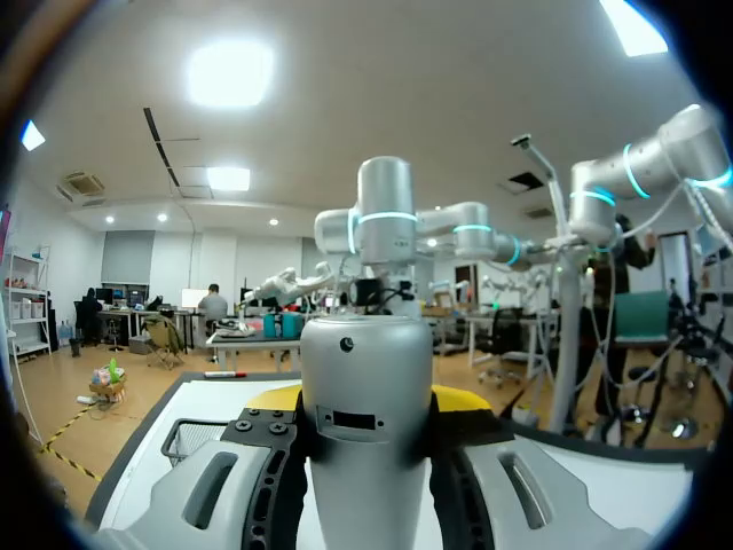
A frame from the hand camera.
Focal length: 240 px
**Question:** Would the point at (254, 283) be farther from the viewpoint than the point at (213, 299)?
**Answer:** yes

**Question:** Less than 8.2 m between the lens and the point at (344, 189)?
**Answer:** yes

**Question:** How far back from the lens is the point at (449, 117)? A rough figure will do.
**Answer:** approximately 1.8 m

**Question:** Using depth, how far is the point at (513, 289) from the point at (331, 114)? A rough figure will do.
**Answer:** approximately 3.4 m

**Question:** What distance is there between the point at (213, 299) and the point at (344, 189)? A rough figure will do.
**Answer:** approximately 2.6 m

